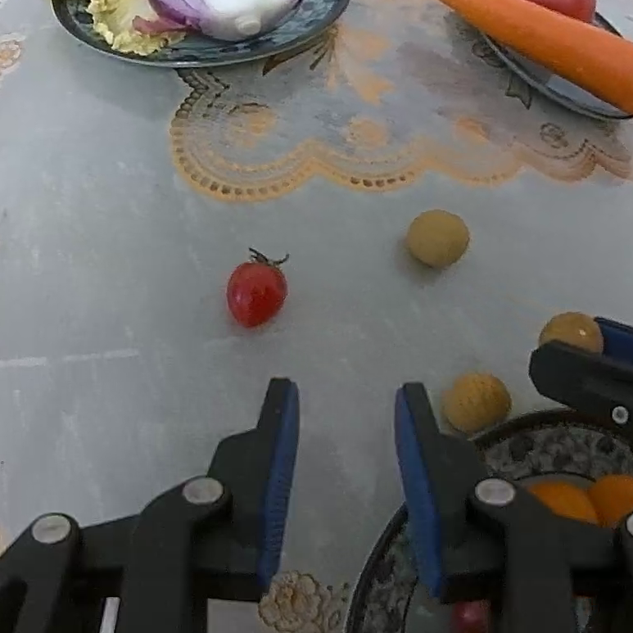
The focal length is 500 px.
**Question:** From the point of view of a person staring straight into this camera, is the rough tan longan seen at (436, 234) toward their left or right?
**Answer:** left

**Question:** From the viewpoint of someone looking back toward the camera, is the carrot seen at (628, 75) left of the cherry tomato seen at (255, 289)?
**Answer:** yes

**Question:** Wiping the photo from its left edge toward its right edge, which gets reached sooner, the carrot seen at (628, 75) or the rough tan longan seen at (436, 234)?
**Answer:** the rough tan longan

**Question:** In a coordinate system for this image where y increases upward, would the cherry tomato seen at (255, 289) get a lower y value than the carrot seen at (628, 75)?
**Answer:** yes

